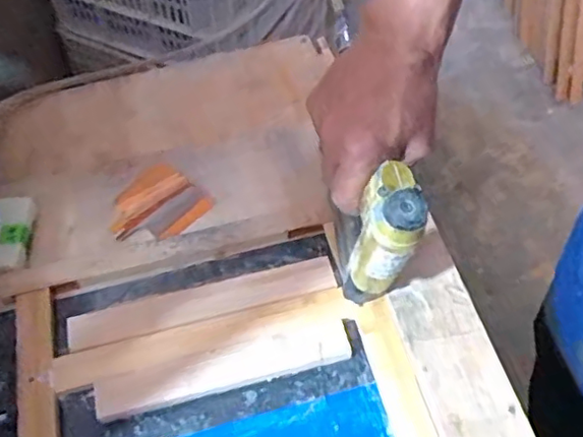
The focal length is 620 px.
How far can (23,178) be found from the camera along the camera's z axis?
2.010 feet

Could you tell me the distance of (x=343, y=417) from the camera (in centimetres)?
47.5

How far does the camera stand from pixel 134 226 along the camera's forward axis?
570 mm

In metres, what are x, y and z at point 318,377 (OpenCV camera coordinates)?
(0.022, 0.127, 0.492)

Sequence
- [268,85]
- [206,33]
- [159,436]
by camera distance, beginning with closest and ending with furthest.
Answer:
[159,436] < [268,85] < [206,33]

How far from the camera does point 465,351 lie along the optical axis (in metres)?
0.483

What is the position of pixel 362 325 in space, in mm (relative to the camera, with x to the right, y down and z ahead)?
(59, 88, 509)

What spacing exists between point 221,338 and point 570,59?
1.489 metres

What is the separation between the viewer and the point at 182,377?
1.579 feet

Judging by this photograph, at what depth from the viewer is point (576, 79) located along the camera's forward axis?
1.615m

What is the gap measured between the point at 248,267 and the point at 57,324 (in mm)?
166

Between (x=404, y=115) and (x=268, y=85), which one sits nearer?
(x=404, y=115)

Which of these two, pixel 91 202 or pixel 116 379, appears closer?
pixel 116 379

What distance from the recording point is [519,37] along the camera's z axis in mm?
1708

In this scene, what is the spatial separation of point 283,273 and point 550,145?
4.340 feet

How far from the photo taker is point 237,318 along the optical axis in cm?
50.8

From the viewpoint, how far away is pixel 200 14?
1038 mm

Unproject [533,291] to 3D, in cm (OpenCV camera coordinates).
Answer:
(53.0, 15.9, 135.4)

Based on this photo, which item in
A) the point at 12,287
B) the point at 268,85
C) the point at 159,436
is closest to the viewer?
the point at 159,436

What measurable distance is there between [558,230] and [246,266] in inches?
44.11

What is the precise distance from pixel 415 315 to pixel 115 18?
878 mm

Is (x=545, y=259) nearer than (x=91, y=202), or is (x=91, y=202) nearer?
(x=91, y=202)

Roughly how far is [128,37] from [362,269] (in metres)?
0.877
